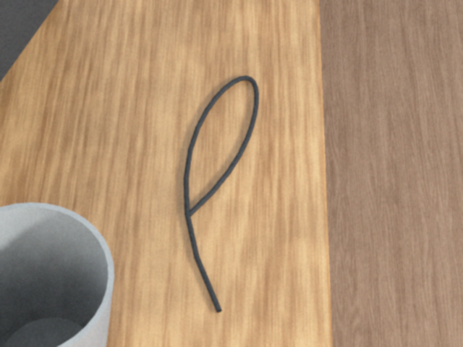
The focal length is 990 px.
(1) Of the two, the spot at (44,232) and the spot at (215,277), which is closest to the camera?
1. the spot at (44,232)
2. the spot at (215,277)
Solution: 1. the spot at (44,232)
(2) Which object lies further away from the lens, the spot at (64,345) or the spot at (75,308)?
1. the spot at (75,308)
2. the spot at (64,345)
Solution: 1. the spot at (75,308)
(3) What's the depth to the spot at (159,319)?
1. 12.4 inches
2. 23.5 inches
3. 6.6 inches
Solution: 2. 23.5 inches
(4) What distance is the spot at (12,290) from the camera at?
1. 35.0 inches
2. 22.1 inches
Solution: 2. 22.1 inches
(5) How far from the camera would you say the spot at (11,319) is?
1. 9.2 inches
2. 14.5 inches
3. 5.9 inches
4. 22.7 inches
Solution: 4. 22.7 inches
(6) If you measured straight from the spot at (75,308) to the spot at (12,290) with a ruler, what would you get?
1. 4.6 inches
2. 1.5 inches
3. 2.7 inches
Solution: 2. 1.5 inches
